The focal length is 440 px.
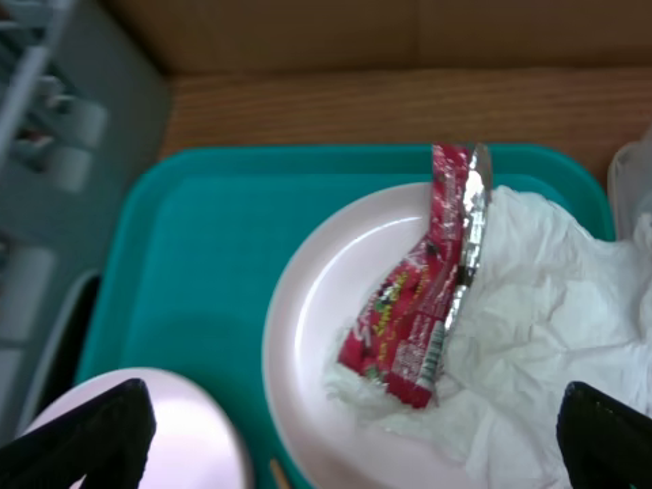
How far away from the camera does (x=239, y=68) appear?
1.138 ft

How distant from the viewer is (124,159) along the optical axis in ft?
1.007

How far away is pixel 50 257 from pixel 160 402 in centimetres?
10.1

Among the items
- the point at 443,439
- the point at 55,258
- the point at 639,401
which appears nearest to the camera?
the point at 639,401

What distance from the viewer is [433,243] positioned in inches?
9.14

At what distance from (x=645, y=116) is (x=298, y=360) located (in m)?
0.280

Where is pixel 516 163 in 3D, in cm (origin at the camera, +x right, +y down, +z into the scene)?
(12.3, -5.2, 27.7)

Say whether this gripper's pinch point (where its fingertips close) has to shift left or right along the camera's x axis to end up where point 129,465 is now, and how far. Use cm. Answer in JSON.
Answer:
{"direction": "left", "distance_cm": 4.4}

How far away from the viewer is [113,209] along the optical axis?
29.7 centimetres

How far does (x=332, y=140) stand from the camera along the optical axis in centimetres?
31.8

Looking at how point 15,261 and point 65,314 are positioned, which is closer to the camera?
point 15,261

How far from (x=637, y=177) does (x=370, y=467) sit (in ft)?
0.705

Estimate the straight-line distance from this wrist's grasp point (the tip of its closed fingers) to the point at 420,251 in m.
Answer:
0.154

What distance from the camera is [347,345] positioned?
247mm

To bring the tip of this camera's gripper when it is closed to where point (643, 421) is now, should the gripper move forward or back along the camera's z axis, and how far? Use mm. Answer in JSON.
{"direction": "back", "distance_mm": 25}

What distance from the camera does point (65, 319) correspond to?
0.857ft

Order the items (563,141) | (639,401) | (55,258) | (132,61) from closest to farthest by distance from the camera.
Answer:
1. (639,401)
2. (55,258)
3. (563,141)
4. (132,61)

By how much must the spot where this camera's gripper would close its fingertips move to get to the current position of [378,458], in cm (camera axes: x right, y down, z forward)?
(2.2, 7.7, 13.4)

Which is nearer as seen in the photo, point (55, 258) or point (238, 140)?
point (55, 258)

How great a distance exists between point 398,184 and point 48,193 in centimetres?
20.5

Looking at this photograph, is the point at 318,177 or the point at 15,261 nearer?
the point at 15,261

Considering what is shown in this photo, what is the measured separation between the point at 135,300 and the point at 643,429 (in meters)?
0.286

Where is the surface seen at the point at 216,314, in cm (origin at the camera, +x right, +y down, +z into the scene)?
(-6.8, 4.4, 28.1)

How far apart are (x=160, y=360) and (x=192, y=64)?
0.220 m

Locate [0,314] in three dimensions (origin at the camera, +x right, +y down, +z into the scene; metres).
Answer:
(-0.164, 0.035, 0.232)

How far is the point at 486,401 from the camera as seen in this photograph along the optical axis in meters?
0.223

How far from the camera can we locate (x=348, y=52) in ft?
1.070
